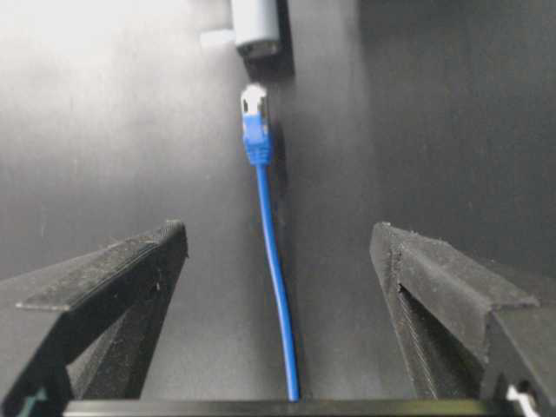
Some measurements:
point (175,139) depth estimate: 28.5 centimetres
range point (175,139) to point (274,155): 5.1 centimetres
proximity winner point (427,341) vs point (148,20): point (427,341)
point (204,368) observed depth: 26.5 centimetres
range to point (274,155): 27.9 centimetres
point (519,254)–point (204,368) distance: 15.6 centimetres
